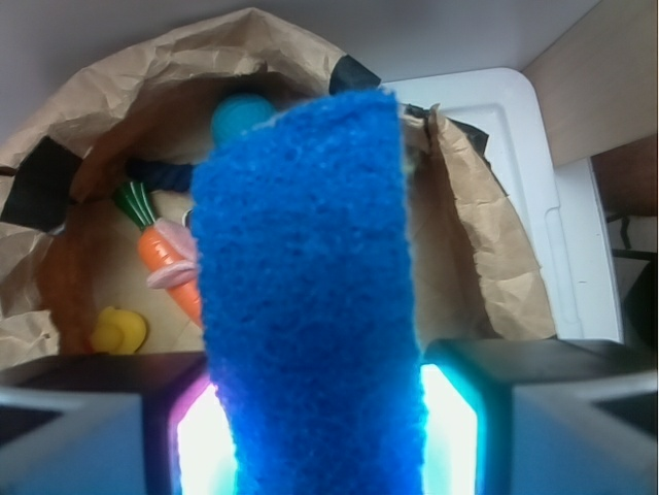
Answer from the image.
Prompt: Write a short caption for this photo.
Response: A gripper holds a fuzzy piece of material above a paper-lined container with a few small toys in it.

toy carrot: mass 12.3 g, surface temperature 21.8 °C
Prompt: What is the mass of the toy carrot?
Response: 12.3 g

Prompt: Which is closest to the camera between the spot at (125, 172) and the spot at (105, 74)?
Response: the spot at (105, 74)

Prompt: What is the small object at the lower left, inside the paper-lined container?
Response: It is a small toy duck.

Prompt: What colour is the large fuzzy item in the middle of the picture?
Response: Bright blue

